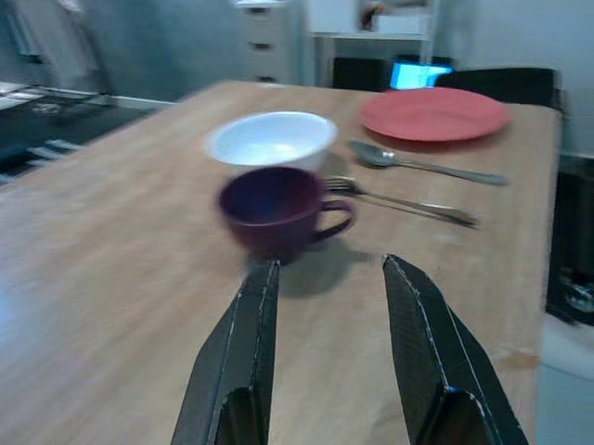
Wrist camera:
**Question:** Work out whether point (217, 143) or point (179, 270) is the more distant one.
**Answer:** Between point (217, 143) and point (179, 270), the more distant from the lens is point (217, 143).

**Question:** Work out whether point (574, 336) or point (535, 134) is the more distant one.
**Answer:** Between point (574, 336) and point (535, 134), the more distant from the lens is point (574, 336).

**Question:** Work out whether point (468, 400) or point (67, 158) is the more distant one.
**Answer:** Between point (468, 400) and point (67, 158), the more distant from the lens is point (67, 158).

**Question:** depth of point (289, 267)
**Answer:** The image puts point (289, 267) at a depth of 38.0 cm.

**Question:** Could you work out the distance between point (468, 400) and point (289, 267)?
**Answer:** In the real scene, point (468, 400) and point (289, 267) are separated by 31.8 cm, point to point.

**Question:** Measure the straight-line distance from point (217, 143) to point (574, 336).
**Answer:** The distance of point (217, 143) from point (574, 336) is about 97.0 cm.

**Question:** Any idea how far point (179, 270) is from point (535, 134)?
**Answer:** The real-world distance between point (179, 270) and point (535, 134) is approximately 55.3 cm.

